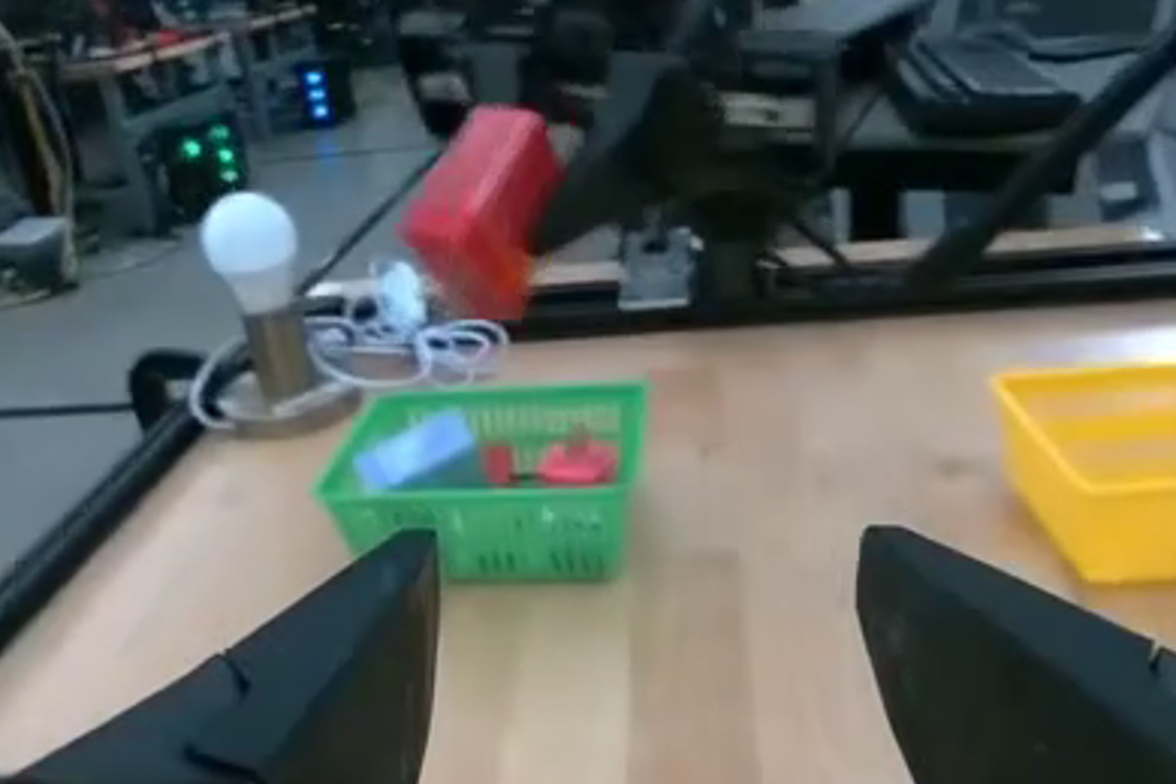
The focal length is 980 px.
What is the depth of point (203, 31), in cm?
475.9
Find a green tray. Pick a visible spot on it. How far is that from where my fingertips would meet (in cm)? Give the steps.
Where the fingertips would meet: pixel (644, 560), depth ~ 11.0 cm
Green tray: pixel (483, 529), depth ~ 45.2 cm
Forward = object depth - fingertip depth = 45.2 - 11.0 = 34.2 cm
Right of the fingertips ~ -4.2 cm
Down from the fingertips ~ 4.5 cm
Distance = sqrt(forward**2 + right**2 + down**2) = sqrt(34.2**2 + (-4.2)**2 + 4.5**2) = 34.7 cm
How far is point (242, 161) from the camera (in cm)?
494.0
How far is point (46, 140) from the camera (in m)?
4.131
